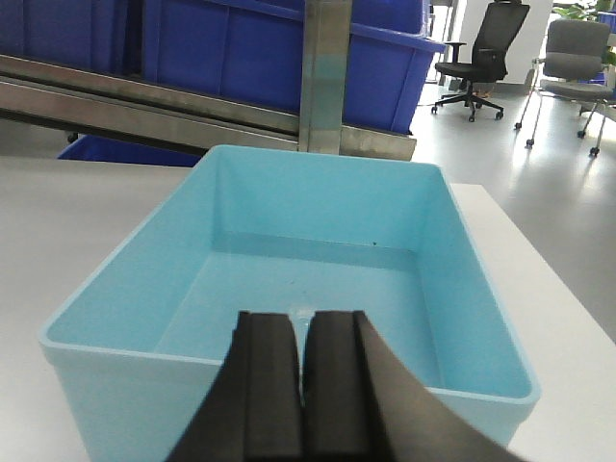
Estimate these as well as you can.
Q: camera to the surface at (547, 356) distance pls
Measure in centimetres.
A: ~39.6 cm
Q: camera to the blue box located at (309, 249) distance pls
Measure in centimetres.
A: ~52.0 cm
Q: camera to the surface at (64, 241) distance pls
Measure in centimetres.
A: ~51.2 cm
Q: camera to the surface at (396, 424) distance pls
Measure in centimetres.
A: ~7.0 cm
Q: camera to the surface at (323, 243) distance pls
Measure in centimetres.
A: ~53.2 cm
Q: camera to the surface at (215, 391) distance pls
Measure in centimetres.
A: ~8.3 cm
